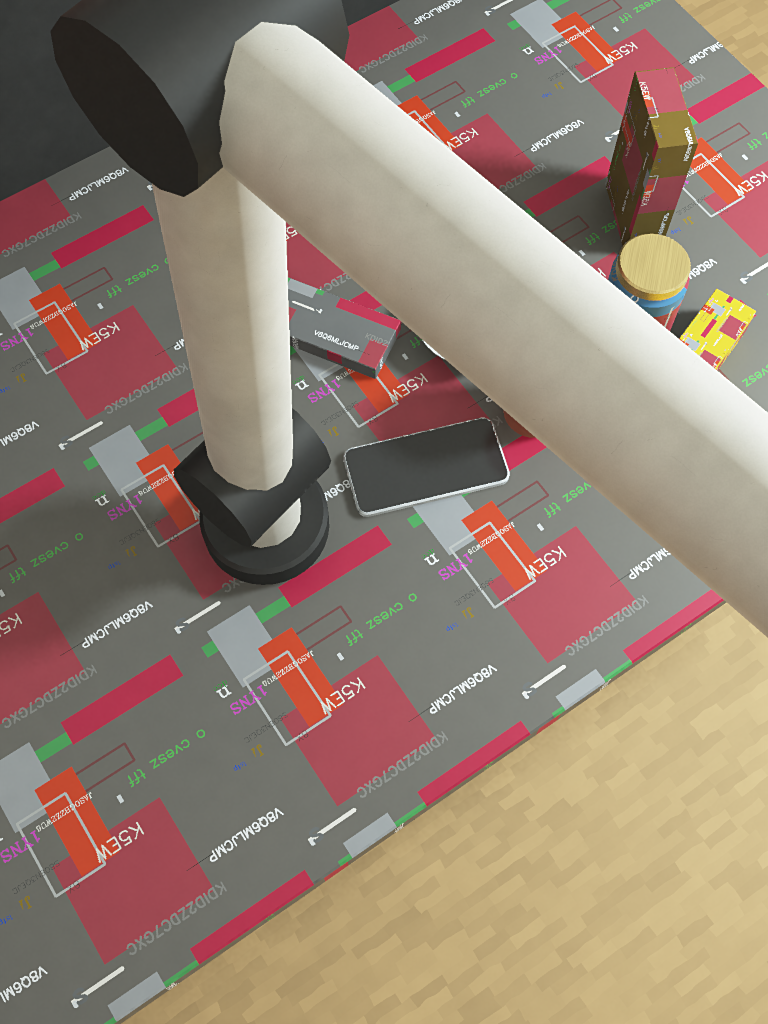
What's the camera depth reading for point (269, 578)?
1078 millimeters or so.
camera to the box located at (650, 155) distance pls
Around 1118 millimeters.
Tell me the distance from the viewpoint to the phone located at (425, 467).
Around 1136 millimeters.
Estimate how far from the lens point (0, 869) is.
Roughly 993 millimeters.
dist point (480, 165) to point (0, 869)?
Estimated: 864 millimeters.
